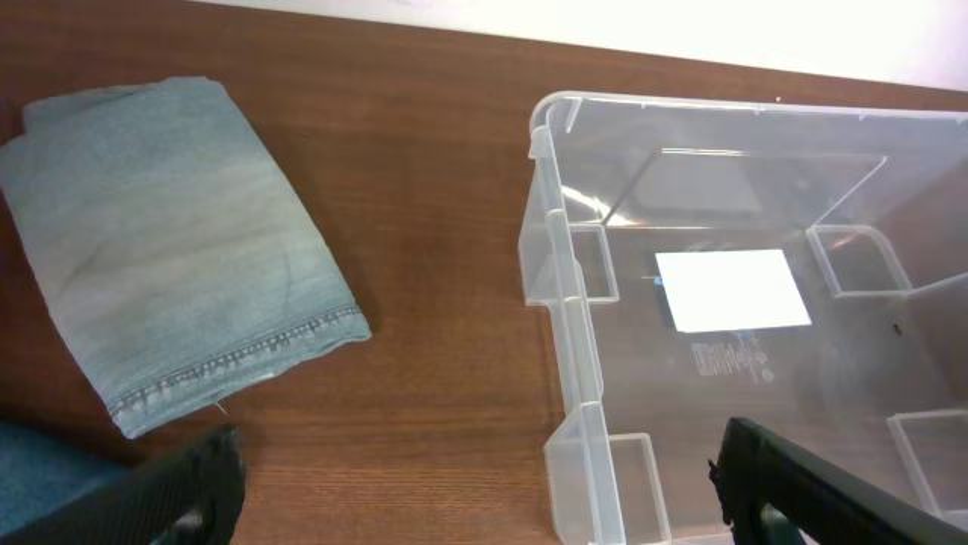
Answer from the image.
How far from the camera would you say the container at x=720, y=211 is?
a: 42cm
b: 85cm
-> a
Left/right offset of the light denim at x=200, y=297 with respect to the end effector?
a: right 18cm
b: left 18cm
-> b
What lateral correction lines the TCP up with the container?
a: left 20cm
b: right 20cm
-> b
